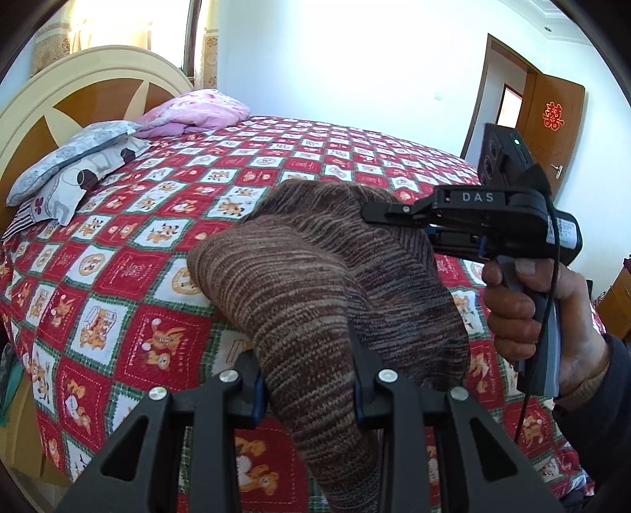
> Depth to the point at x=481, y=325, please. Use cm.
roughly 25.5 centimeters
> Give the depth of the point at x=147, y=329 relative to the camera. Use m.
roughly 0.199 meters
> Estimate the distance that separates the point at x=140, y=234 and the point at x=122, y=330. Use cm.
roughly 18.3 centimeters
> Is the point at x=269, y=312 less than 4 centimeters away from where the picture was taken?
no
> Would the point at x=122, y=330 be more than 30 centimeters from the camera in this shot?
no
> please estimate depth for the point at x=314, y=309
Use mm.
roughly 93 millimeters
